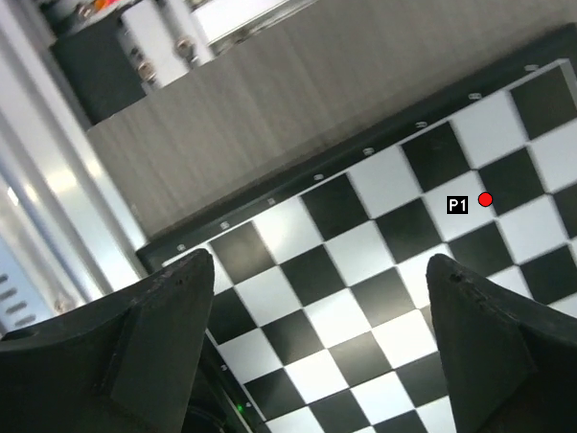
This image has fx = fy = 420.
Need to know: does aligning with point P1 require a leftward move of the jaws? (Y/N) N
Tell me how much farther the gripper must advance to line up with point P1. 7.3 centimetres
